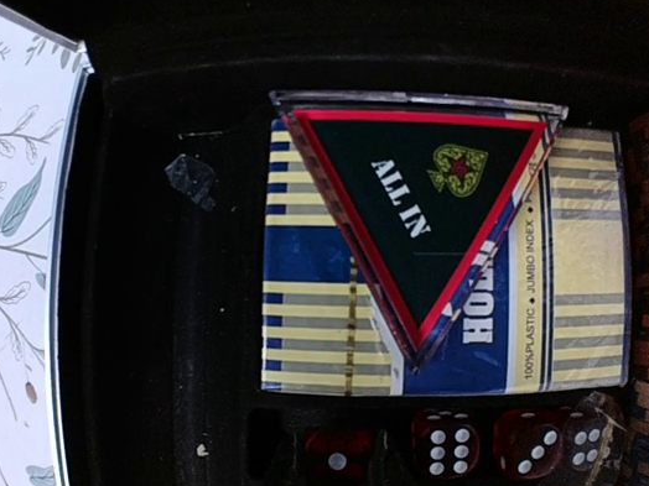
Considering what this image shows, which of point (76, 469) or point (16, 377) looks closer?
point (76, 469)

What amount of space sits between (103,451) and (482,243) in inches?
4.37

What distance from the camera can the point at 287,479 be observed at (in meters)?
0.071

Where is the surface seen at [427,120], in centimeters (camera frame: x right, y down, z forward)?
(2.3, -2.7, 9.0)

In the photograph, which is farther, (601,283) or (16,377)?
(16,377)

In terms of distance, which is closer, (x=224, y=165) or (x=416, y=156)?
(x=416, y=156)

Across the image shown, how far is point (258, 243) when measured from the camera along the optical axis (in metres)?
0.098

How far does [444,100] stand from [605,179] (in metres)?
0.046

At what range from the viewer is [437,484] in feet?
0.305

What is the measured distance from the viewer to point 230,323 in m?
0.113

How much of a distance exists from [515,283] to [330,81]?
6.2cm

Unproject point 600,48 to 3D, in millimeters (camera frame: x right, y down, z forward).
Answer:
(65, -46, 77)

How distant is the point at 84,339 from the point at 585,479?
0.443ft

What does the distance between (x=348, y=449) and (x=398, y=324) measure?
1.14 inches

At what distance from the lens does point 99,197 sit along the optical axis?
102 mm

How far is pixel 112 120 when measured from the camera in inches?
4.10

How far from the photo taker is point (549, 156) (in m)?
0.090

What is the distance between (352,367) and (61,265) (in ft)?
0.252

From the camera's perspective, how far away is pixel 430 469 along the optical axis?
0.090 metres

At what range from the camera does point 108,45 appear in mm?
91

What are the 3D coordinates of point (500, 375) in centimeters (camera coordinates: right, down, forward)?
(4.0, 3.0, 8.6)
